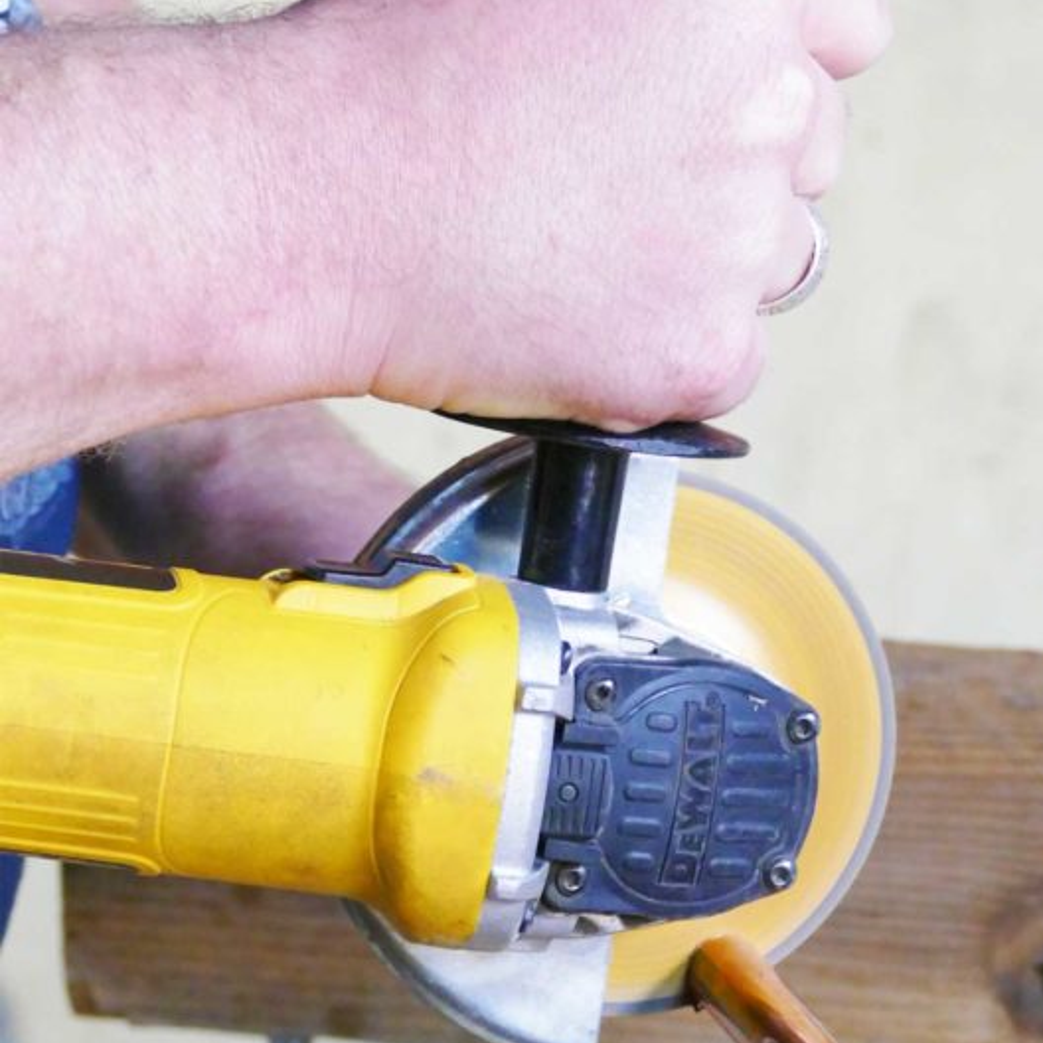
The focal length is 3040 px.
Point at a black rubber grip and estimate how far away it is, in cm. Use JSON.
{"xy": [575, 449], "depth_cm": 54.1}
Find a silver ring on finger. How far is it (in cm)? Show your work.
Pixel: (808, 273)
Opposite edges: (775, 317), (824, 222)
Size in pixels = sqrt((824 - 775)^2 + (317 - 222)^2) = 107 px
Physical size: about 1.9 cm
Distance = focal length * physical size / size in pixels = 3040 * 1.9 / 107 = 54.0 cm
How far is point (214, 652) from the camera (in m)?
0.505
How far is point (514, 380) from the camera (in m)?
0.511
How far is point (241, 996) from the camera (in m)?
0.688
